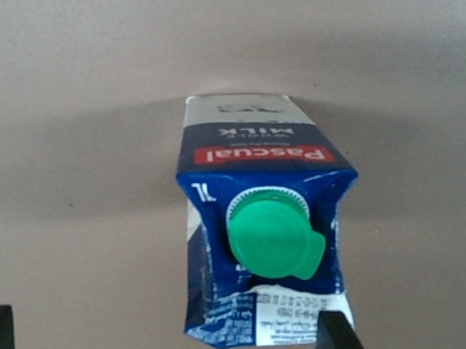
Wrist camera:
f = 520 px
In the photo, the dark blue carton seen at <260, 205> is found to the right of the gripper.
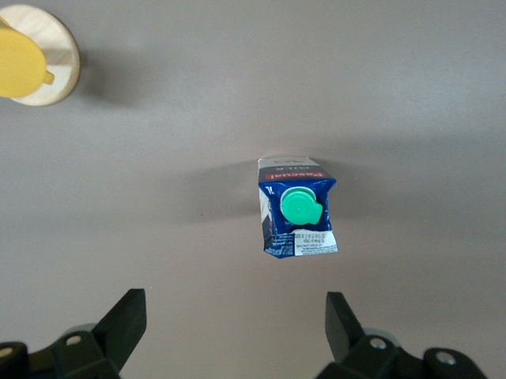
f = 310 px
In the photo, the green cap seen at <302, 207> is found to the right of the gripper.
